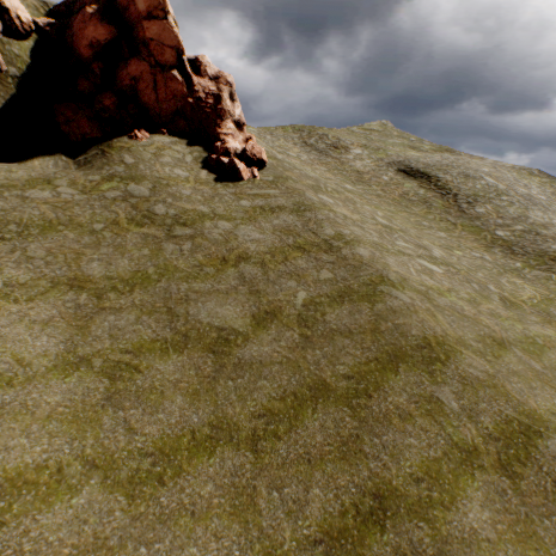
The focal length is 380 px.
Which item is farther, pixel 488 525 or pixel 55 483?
pixel 488 525

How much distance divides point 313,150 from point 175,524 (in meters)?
40.0

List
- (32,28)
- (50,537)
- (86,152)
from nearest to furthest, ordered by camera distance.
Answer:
(50,537) < (86,152) < (32,28)

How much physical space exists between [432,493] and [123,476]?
7.37m

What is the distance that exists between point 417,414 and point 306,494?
13.2 ft

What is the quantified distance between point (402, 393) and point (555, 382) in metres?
7.20

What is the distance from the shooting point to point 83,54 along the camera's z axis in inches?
825

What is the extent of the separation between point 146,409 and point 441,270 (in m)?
16.0

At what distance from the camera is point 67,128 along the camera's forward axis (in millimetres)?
19496

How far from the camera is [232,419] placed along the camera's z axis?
10472 mm

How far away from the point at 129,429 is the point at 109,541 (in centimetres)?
239

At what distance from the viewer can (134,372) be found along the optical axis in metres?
10.9

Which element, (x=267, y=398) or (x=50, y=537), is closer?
(x=50, y=537)

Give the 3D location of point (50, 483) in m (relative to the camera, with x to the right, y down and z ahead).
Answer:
(-4.84, 4.36, 8.24)

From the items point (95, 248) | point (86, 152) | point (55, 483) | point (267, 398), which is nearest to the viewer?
point (55, 483)

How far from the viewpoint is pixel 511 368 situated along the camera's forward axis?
14.0m

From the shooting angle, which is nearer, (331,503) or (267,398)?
(331,503)

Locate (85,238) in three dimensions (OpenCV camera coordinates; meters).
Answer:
(-7.37, -1.53, 14.49)

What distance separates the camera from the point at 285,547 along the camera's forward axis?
27.6 ft

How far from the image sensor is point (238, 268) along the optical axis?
1499 centimetres

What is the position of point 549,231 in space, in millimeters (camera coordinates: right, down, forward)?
(20934, -3650, 29707)

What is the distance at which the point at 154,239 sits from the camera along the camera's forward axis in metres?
15.3

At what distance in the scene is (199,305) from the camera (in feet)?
43.4
